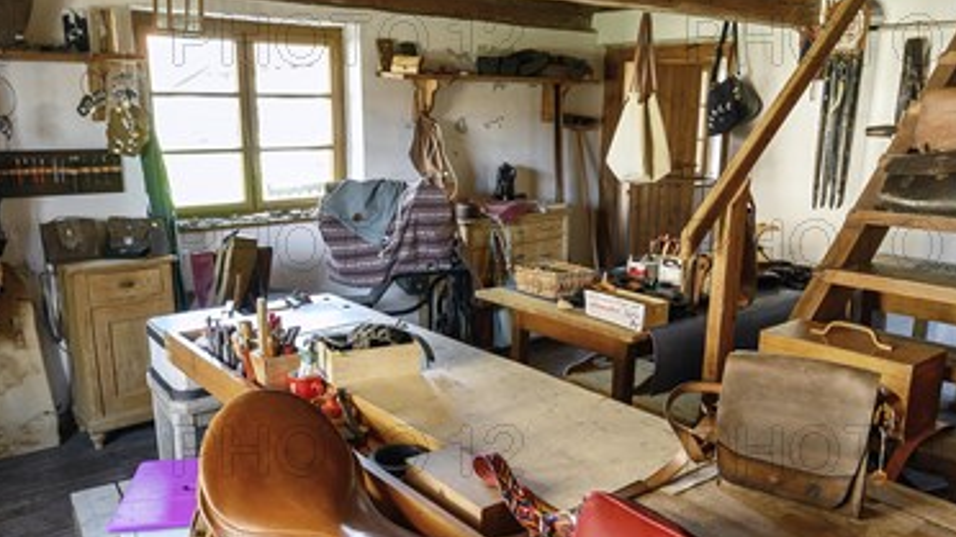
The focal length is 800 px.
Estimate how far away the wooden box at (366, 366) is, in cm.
203.3
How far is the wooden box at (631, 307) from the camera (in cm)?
307.6
